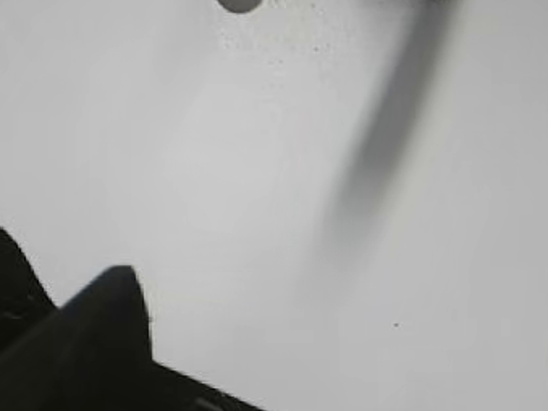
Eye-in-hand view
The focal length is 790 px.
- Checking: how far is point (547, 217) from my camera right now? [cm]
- Depth: 31.6cm.
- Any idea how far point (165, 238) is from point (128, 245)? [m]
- I'd say 0.015m.
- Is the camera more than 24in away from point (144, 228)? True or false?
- False.
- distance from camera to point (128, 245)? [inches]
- Close to 13.0in.
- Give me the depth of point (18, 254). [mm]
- Depth: 338mm.
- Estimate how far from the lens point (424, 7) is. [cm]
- Roughly 34.0cm.
